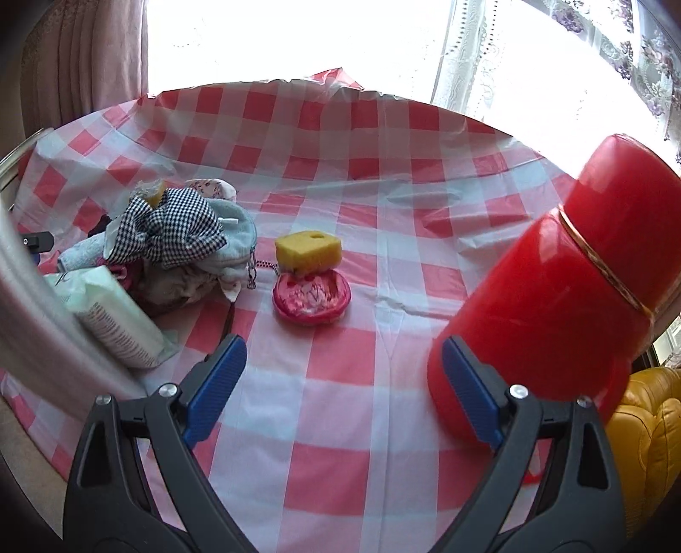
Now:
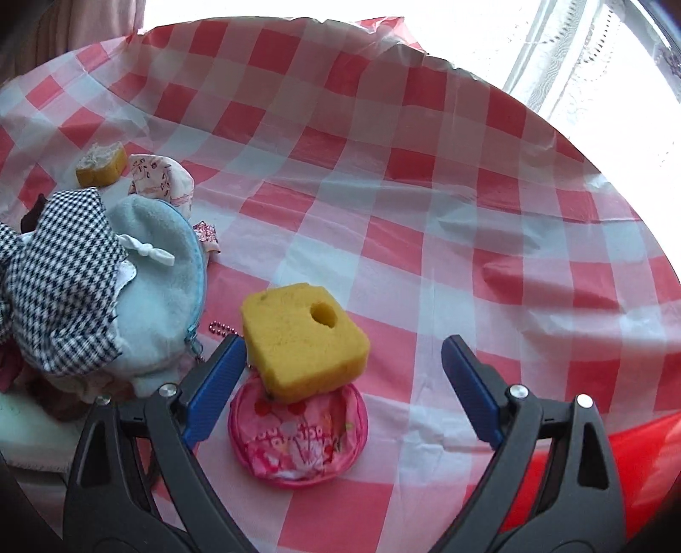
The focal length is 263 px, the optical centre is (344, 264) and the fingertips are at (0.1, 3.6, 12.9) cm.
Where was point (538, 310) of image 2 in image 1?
[465, 236]
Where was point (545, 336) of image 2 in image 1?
[475, 250]
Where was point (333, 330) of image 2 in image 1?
[323, 239]
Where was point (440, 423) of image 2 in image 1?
[399, 297]
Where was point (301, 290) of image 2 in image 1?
[305, 232]
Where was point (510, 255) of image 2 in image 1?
[440, 208]
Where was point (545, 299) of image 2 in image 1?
[469, 227]
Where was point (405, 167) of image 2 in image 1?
[360, 170]
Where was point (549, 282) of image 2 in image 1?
[470, 217]
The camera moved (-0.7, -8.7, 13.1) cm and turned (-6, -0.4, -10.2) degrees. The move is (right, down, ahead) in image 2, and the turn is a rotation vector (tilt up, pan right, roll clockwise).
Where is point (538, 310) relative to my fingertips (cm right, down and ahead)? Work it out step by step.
Match in image 1: (465, 236)
Lens distortion: too large to triangulate
Estimated depth ≈ 19.7 cm
Right of the camera ≈ 18.5 cm
Down from the camera ≈ 4.4 cm
From the fingertips = (right, down, depth) - fingertips = (18.5, 4.4, 19.7) - (0.1, 3.6, 12.9) = (18.4, 0.8, 6.8) cm
Would closing now pinch that exact spot? no
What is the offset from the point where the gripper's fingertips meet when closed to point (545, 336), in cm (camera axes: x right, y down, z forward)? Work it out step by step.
Match in image 1: (475, 250)
Lens distortion: too large to triangulate
Estimated depth ≈ 18.3 cm
Right of the camera ≈ 18.7 cm
Down from the camera ≈ 6.7 cm
From the fingertips = (right, down, depth) - fingertips = (18.7, 6.7, 18.3) - (0.1, 3.6, 12.9) = (18.6, 3.1, 5.4) cm
Would closing now pinch that exact spot? no
